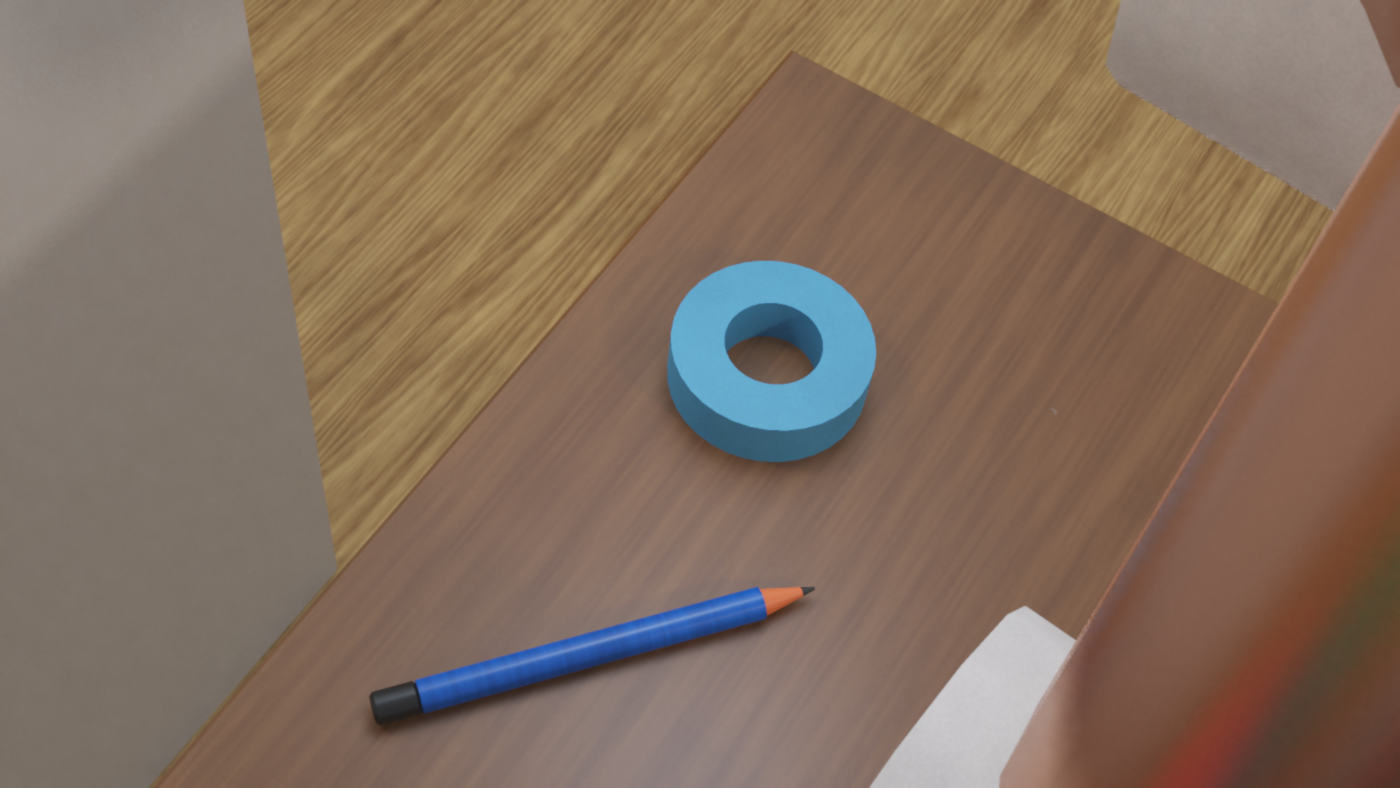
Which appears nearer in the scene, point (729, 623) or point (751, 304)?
point (729, 623)

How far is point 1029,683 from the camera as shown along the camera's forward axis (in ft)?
1.202

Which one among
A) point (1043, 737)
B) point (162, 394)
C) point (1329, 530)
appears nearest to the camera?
point (1329, 530)

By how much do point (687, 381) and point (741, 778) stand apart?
0.127m

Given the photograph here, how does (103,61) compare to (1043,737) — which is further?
(103,61)

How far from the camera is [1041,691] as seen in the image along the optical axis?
36.6cm

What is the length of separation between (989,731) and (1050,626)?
47mm

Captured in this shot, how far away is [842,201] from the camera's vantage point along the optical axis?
0.671 m

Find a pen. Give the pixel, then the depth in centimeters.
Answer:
(578,653), 55.7 centimeters

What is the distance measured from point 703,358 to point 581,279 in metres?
0.974

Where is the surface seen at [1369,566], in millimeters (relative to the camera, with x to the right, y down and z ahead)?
(87, 22, 247)

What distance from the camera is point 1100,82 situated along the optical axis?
1741 millimetres

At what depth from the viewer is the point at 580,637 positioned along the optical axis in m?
0.561

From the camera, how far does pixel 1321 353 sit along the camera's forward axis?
0.248m

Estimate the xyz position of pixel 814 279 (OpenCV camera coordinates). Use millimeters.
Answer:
(38, -38, 628)

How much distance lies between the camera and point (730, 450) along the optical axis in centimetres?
60.9

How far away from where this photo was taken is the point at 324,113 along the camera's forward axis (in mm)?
1647

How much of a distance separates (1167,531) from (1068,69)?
59.62 inches
